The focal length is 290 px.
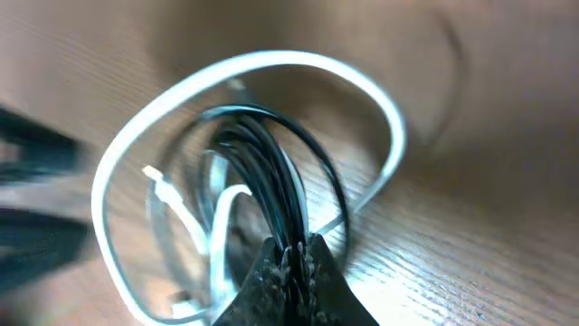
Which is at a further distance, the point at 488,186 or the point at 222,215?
the point at 222,215

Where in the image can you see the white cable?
(272, 62)

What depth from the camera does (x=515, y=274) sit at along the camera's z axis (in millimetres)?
115

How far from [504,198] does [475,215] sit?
13 mm

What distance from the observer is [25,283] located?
3.62 inches

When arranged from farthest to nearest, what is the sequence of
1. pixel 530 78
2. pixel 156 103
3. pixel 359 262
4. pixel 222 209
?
1. pixel 156 103
2. pixel 222 209
3. pixel 359 262
4. pixel 530 78

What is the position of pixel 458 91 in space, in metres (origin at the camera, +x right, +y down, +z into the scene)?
(0.073, -0.030, 0.124)

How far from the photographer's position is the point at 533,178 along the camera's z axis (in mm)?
113

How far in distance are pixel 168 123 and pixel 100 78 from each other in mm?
89

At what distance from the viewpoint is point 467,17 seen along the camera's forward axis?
123 mm

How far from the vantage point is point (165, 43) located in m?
0.203

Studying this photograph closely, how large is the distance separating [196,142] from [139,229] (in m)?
0.083

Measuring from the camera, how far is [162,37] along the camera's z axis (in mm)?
205

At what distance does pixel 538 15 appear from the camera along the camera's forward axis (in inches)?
4.43

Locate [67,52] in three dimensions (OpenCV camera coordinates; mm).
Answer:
(-195, -97, 258)

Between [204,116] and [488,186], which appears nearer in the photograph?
[488,186]

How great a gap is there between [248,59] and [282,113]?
40mm

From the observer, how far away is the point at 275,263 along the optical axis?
8.4cm
